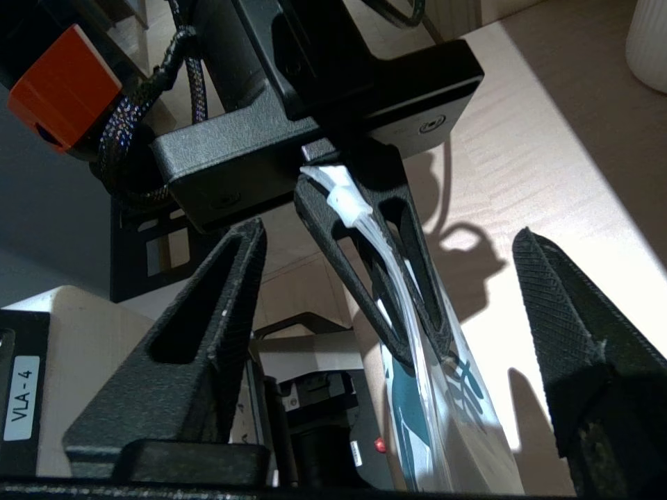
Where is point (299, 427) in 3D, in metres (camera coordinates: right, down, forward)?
(-0.068, 0.351, 0.892)

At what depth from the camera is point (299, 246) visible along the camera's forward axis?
1.393 m

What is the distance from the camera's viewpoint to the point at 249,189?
179mm

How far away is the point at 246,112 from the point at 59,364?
0.583 ft

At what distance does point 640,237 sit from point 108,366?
1.144 ft

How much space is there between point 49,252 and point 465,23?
3.188 feet

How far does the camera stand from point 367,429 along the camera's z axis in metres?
0.818

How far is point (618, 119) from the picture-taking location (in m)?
0.331

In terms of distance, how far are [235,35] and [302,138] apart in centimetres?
5.0

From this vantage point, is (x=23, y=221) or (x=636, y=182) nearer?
(x=636, y=182)

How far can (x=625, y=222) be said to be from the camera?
295mm

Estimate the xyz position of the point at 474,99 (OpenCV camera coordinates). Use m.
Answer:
(0.123, -0.131, 0.387)

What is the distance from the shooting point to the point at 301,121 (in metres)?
0.162

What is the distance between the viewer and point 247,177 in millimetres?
171

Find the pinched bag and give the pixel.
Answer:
(435, 409)

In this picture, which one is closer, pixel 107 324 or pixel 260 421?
pixel 107 324

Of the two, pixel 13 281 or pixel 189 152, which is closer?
pixel 189 152

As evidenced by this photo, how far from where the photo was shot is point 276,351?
94.8cm
